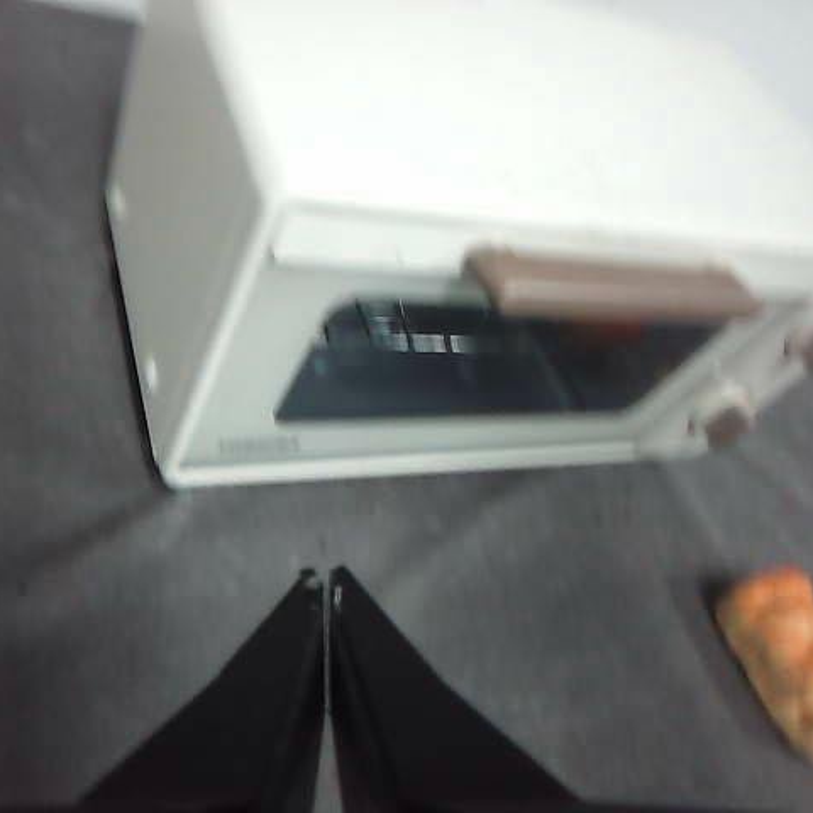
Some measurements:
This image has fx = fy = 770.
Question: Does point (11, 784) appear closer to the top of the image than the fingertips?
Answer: no

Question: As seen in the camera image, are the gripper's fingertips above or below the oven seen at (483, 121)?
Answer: below

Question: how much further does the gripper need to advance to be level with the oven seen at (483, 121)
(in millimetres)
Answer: 214 mm

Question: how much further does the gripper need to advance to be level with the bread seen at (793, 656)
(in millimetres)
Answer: 238 mm

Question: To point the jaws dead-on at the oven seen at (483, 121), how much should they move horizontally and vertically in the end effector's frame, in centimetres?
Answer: right by 5.9 cm, then up by 7.0 cm

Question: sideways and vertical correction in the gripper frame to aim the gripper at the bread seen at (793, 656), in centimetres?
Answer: right by 25.0 cm, then down by 20.1 cm

